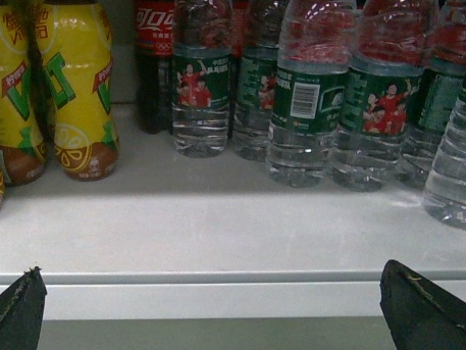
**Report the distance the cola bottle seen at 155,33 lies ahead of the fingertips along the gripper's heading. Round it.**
0.41 m

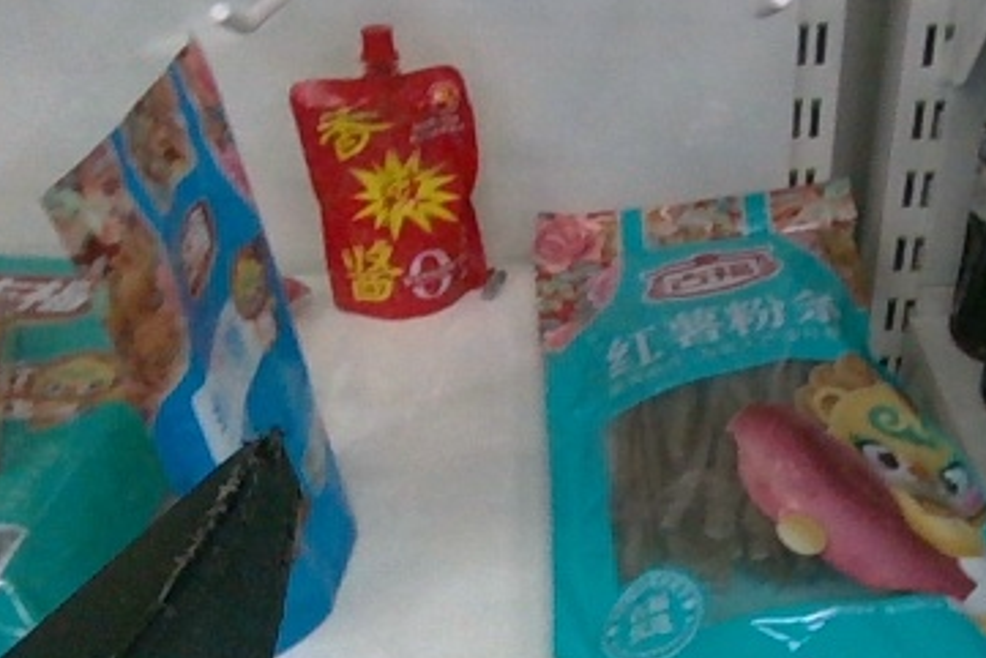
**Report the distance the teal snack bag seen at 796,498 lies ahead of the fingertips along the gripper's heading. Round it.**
0.26 m

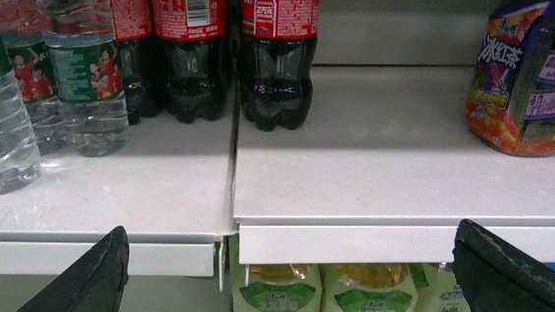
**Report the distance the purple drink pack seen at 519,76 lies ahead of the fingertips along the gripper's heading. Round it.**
0.27 m

